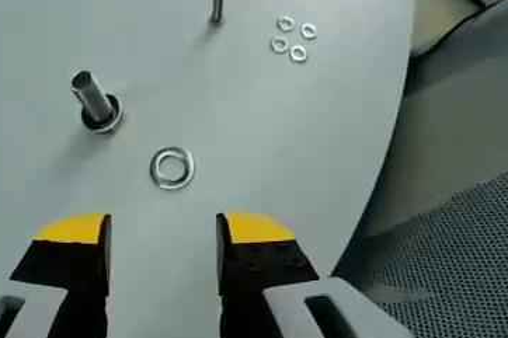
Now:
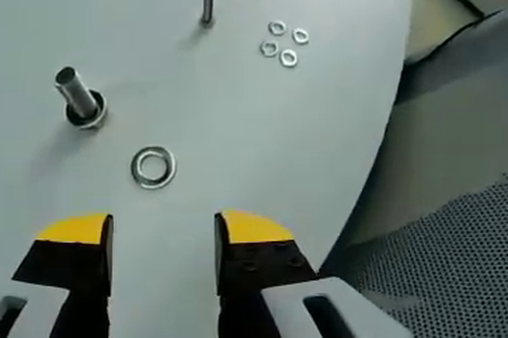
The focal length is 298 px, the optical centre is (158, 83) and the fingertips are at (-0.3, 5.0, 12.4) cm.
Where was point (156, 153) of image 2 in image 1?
[174, 153]
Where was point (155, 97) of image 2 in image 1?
[169, 98]
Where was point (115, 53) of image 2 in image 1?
[126, 56]
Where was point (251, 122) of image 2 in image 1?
[265, 120]
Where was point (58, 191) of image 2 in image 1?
[74, 196]
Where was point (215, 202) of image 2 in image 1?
[224, 202]
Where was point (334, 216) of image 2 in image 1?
[346, 213]
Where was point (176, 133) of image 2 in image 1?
[192, 134]
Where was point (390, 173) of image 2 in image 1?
[401, 166]
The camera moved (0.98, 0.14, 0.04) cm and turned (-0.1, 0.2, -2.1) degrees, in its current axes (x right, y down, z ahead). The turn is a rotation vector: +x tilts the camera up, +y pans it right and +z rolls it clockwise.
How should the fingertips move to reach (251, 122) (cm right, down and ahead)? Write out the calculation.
In image 1: (265, 120)
Lens distortion: too large to triangulate
Depth ≈ 23.8 cm
Right of the camera ≈ 7.7 cm
Down from the camera ≈ 3.2 cm
From the fingertips = (right, down, depth) − fingertips = (7.7, 3.2, 23.8) − (-0.3, 5.0, 12.4) = (8.0, -1.8, 11.4) cm
Between the fingers? no
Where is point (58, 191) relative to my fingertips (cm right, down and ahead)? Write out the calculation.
In image 1: (74, 196)
Lens distortion: too large to triangulate
Depth ≈ 22.1 cm
Right of the camera ≈ -8.2 cm
Down from the camera ≈ 8.8 cm
From the fingertips = (right, down, depth) − fingertips = (-8.2, 8.8, 22.1) − (-0.3, 5.0, 12.4) = (-7.9, 3.8, 9.7) cm
Between the fingers? no
